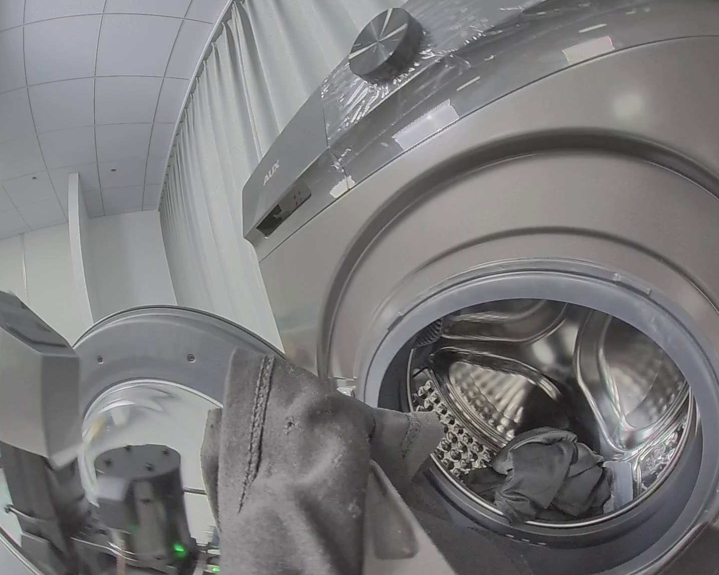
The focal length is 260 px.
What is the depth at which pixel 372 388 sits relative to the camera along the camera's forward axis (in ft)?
0.811

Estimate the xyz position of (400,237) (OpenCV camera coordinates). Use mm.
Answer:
(31, -39, 199)

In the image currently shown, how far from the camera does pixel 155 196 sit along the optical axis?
291.8 cm

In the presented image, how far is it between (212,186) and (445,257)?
1996 mm

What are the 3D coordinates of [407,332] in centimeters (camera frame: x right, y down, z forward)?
(3.9, 3.5, 20.5)

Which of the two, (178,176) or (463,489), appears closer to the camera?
(463,489)

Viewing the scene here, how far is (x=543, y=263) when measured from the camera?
13.1 centimetres

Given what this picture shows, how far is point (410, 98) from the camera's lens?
155mm

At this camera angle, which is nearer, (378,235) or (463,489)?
(378,235)

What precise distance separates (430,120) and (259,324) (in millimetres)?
1585

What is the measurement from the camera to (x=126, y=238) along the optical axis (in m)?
2.786

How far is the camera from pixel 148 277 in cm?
291.1

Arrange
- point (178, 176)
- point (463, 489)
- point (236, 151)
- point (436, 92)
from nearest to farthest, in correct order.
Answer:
point (436, 92), point (463, 489), point (236, 151), point (178, 176)

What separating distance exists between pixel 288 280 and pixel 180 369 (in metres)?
0.165

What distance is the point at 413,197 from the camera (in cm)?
18.0

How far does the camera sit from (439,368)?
1.711ft

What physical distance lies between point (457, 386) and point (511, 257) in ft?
1.404

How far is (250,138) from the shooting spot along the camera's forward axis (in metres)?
1.240

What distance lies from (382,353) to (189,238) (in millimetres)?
2710

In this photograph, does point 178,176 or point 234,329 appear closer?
point 234,329

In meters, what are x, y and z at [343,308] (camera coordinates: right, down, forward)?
(-0.016, 0.021, 0.260)

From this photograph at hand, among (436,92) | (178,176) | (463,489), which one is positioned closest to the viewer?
(436,92)

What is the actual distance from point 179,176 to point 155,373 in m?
2.909
